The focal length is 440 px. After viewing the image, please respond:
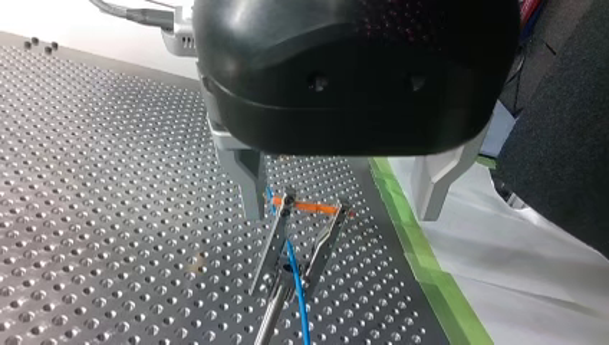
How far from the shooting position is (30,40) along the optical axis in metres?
0.716

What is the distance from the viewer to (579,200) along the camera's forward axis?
737 millimetres

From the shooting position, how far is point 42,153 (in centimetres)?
45.5

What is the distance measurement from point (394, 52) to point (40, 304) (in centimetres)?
32.1

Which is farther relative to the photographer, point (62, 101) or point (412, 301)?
point (62, 101)

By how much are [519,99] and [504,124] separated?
123 millimetres

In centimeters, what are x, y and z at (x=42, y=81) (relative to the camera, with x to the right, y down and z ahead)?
(-36.6, -14.4, 60.0)

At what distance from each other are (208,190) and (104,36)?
455 mm

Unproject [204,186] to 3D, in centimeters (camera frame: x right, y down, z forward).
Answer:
(-11.9, 0.0, 49.4)

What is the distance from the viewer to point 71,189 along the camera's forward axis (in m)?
0.423

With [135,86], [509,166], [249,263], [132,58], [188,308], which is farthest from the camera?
[509,166]

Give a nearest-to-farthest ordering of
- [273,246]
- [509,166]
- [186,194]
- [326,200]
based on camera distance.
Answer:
1. [273,246]
2. [186,194]
3. [326,200]
4. [509,166]

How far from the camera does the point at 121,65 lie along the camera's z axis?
74.9cm

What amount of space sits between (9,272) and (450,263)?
43.2cm

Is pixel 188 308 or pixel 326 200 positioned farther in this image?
pixel 326 200

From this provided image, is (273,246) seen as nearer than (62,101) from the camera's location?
Yes

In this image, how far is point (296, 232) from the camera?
47.2 cm

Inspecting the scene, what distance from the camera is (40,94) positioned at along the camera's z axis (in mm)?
568

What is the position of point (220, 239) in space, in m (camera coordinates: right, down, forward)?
(-0.086, 0.051, 0.421)

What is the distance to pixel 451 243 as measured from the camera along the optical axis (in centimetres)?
56.1

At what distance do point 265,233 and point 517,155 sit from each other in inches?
24.31

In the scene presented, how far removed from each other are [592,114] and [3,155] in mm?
824

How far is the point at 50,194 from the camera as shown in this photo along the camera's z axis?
0.403 metres
